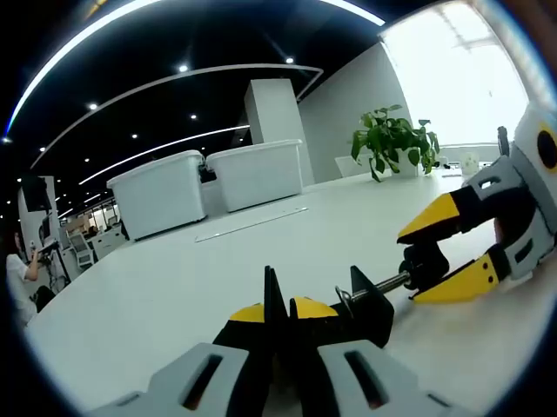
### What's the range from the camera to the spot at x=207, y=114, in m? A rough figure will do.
3.8 metres.

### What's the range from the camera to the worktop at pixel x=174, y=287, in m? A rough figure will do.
0.2 metres.

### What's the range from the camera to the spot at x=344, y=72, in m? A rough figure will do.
2.5 metres.

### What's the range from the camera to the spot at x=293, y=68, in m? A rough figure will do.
2.5 metres.

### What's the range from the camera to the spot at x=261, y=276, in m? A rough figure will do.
0.2 metres.

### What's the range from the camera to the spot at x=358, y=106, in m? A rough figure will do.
2.6 metres.

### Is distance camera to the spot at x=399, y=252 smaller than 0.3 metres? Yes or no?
yes

